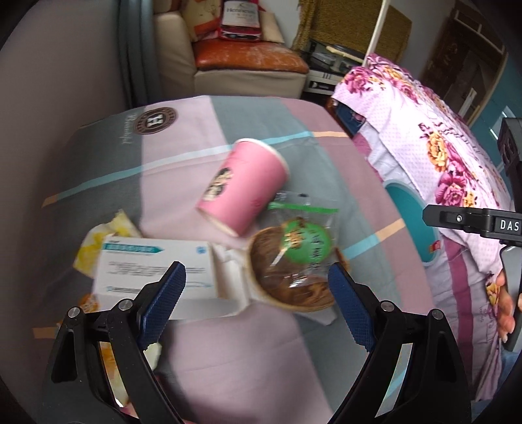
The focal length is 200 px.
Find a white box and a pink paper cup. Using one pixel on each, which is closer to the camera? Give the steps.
White box: at (129, 262), depth ≈ 14.3 cm
Pink paper cup: at (254, 171), depth ≈ 18.6 cm
Compare the depths: 14.3 < 18.6
Closer to the camera: white box
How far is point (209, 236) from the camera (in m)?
0.21
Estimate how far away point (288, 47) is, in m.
1.20
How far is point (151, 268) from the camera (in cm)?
14.9
